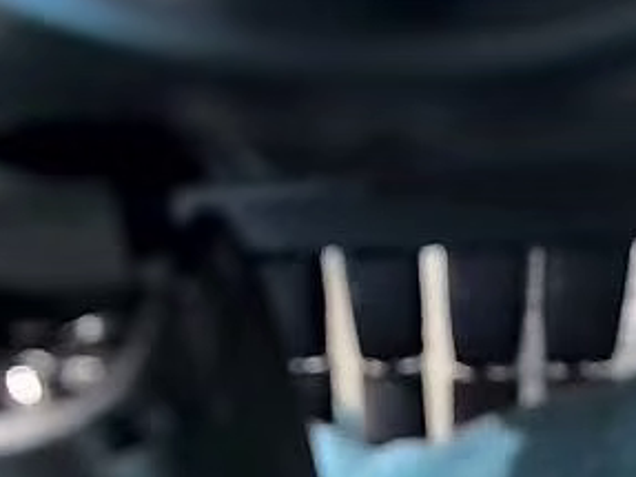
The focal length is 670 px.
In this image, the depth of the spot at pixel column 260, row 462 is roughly 0.063 m.
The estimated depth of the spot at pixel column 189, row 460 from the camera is 0.058 m.
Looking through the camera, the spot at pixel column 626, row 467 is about 0.087 m away.
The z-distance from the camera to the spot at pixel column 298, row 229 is 0.074 m.
